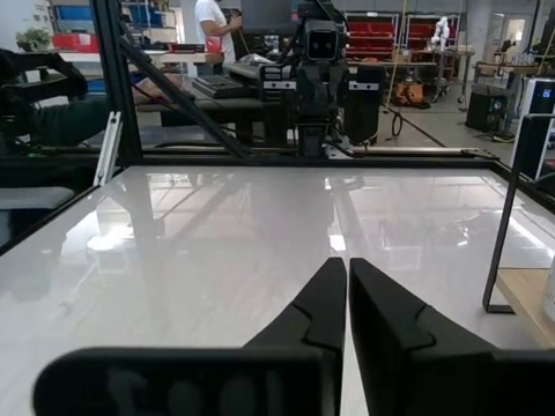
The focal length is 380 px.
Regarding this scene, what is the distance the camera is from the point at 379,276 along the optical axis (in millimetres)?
87

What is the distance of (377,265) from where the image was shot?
423 mm

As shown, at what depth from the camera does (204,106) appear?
52.03 inches

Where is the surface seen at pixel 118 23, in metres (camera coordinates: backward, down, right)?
(-0.700, -0.332, -0.284)

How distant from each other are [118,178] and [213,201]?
23.4 cm

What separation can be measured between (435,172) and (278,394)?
29.63 inches

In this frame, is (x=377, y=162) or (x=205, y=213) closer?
(x=205, y=213)

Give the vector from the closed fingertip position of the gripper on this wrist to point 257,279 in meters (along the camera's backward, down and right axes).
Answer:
(-0.300, 0.057, -0.041)

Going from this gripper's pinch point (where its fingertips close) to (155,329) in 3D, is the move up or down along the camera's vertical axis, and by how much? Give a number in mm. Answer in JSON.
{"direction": "down", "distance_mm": 91}

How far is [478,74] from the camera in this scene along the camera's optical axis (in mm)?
3602

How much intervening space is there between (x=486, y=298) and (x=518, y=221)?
0.250 m

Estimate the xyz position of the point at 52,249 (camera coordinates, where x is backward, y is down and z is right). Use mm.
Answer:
(-492, 51, -279)

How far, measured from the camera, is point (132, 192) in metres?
0.672

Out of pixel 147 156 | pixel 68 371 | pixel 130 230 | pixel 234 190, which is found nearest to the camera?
pixel 68 371

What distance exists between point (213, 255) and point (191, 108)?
41.3 cm

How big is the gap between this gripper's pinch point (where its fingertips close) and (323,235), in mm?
387

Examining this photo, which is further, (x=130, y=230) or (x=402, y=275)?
(x=130, y=230)

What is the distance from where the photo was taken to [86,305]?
38.5 centimetres

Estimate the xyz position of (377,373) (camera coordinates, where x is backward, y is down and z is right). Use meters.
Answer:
(-0.072, 0.033, 0.020)

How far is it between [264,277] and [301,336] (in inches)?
13.82

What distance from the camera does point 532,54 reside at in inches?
131.95

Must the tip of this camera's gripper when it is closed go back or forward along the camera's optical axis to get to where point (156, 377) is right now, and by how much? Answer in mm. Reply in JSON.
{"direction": "back", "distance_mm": 73}

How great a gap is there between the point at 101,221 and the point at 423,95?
3.867 metres

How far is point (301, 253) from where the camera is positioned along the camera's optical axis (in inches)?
17.68

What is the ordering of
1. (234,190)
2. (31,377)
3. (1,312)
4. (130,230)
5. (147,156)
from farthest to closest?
1. (147,156)
2. (234,190)
3. (130,230)
4. (1,312)
5. (31,377)

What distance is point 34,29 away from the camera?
314.5 cm

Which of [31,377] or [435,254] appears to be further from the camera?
[435,254]
